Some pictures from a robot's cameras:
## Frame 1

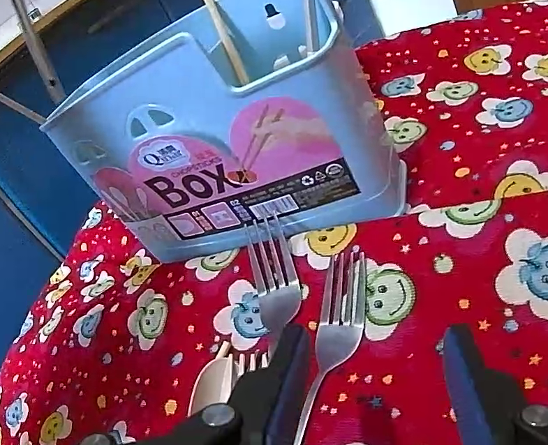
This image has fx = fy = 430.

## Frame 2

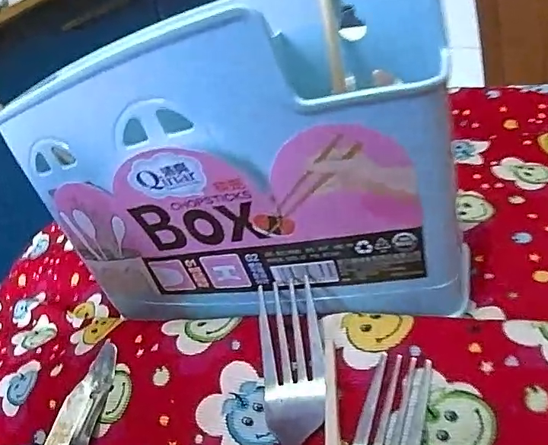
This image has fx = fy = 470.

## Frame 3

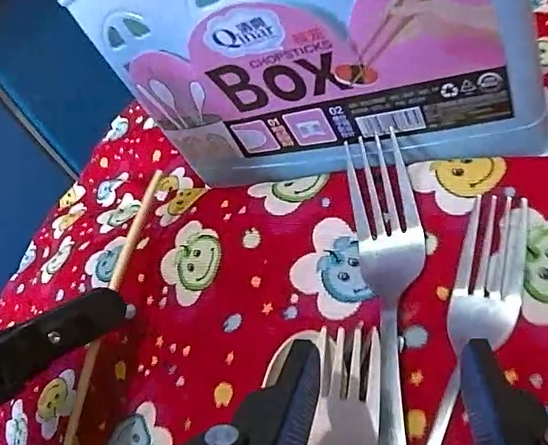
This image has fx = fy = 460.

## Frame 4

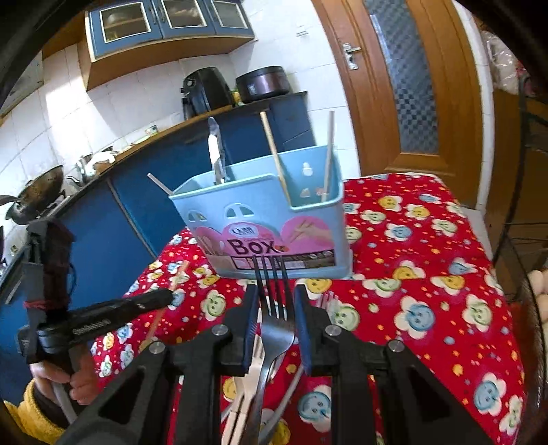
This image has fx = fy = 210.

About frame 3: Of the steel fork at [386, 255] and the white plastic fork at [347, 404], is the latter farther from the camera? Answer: no
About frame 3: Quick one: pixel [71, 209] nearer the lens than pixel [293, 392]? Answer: no
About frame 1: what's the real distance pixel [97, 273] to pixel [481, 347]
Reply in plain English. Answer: The distance of pixel [97, 273] from pixel [481, 347] is about 13.1 inches.
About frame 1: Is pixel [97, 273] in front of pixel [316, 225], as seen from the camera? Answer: no
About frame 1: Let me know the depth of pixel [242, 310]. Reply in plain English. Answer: The depth of pixel [242, 310] is 9.0 inches.
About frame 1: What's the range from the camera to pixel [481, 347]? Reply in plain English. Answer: The distance between the lens and pixel [481, 347] is 5.6 inches.
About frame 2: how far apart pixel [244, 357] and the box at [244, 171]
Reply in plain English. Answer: The 3D distance between pixel [244, 357] and the box at [244, 171] comes to 3.0 inches.
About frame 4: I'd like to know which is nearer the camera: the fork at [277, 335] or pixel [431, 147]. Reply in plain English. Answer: The fork at [277, 335] and pixel [431, 147] differ in depth, and the closer of them is the fork at [277, 335].
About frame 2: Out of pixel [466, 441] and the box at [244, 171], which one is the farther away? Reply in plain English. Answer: Of pixel [466, 441] and the box at [244, 171], the more distant from the viewpoint is the box at [244, 171].
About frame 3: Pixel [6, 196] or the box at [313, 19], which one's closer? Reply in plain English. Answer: Of the box at [313, 19] and pixel [6, 196], the lower depth value goes to the box at [313, 19].
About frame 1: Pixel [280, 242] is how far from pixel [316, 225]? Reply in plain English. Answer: Measured in 3D, the distance from pixel [316, 225] to pixel [280, 242] is 0.9 inches.
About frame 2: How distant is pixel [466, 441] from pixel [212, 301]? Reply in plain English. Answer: Pixel [212, 301] and pixel [466, 441] sit about 4.9 inches from each other.
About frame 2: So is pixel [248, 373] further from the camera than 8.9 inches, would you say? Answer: no
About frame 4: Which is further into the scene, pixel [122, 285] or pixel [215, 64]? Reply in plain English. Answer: Of pixel [122, 285] and pixel [215, 64], the more remote from the camera is pixel [215, 64].
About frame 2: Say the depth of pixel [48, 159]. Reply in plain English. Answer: Pixel [48, 159] is at a depth of 7.4 inches.
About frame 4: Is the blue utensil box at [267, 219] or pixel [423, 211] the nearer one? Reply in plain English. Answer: Checking the blue utensil box at [267, 219] against pixel [423, 211], the one with less depth is the blue utensil box at [267, 219].
